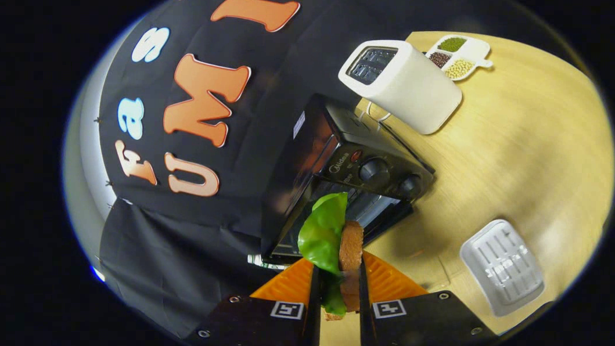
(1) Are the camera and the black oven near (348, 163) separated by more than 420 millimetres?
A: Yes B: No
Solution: B
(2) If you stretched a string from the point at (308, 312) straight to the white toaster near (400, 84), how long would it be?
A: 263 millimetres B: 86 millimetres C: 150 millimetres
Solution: A
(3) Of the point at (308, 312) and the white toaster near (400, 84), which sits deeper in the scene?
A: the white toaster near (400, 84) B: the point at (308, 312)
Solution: A
